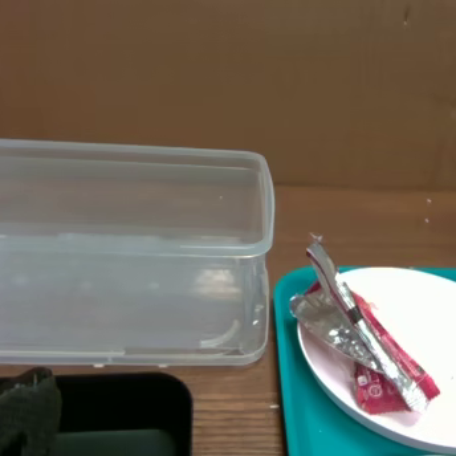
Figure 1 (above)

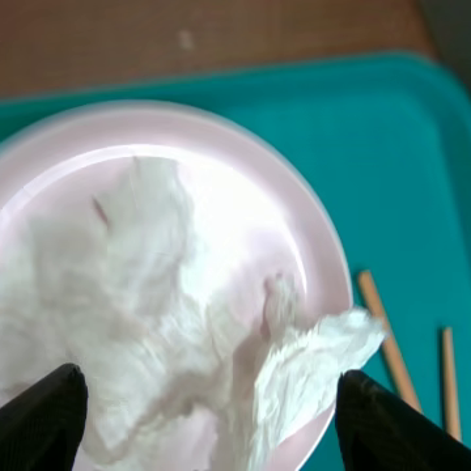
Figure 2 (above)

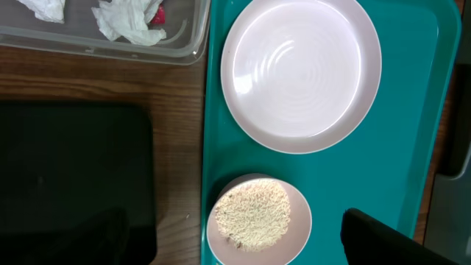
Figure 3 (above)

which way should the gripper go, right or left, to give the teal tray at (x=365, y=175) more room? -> Left
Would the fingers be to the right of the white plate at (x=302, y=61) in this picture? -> No
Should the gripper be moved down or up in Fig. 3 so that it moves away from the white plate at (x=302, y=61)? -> Down
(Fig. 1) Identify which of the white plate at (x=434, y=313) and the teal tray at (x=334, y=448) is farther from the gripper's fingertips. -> The white plate
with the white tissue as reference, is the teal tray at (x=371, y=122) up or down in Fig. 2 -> Up
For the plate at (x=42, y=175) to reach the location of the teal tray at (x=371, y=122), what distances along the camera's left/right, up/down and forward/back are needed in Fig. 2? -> 16.1 centimeters to the right; 3.8 centimeters up; 5.5 centimeters forward
